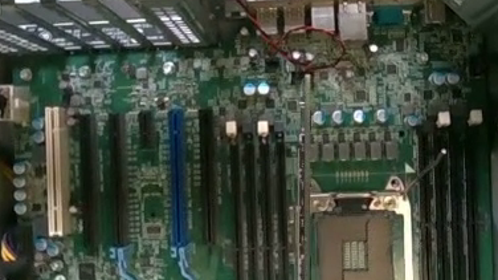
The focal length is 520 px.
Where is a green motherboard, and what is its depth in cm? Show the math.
Location: (245, 199)
Opposite edges: (35, 246), (489, 200)
Size in the image = sqrt((489 - 35)^2 + (246 - 200)^2) = 456 px
Physical size ≈ 30.7 cm
Distance = focal length * physical size / size in the image = 520 * 30.7 / 456 = 35.0 cm
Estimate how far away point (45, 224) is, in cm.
35.8
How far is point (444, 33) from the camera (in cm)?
34.8
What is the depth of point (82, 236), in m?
0.359
